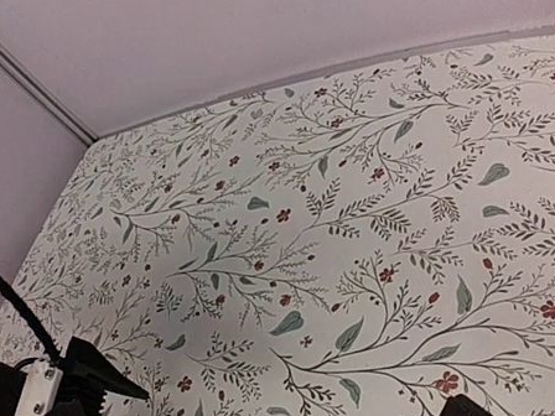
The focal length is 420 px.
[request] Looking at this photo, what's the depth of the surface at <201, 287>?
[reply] 44.7 centimetres
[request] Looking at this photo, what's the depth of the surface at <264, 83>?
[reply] 64.5 centimetres
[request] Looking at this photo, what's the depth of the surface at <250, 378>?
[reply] 35.0 centimetres
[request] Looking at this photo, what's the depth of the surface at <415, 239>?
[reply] 34.9 centimetres
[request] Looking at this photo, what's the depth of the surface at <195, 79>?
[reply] 70.0 centimetres
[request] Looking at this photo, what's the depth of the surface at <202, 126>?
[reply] 65.9 centimetres
